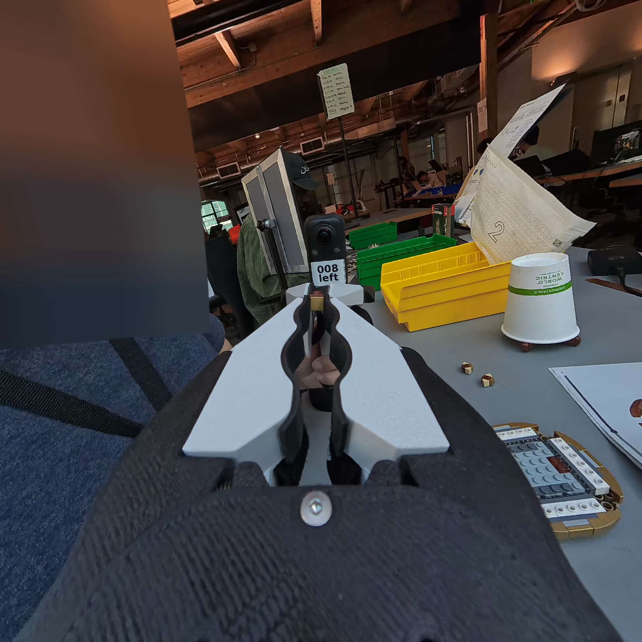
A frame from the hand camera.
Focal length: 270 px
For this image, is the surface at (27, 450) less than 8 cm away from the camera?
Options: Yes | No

No

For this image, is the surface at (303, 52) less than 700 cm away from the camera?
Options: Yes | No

Yes

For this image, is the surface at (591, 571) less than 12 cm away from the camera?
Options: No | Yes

No

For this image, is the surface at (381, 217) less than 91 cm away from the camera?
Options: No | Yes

No

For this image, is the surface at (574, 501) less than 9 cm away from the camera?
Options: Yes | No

No

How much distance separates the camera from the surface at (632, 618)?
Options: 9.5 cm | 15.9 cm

15.9 cm

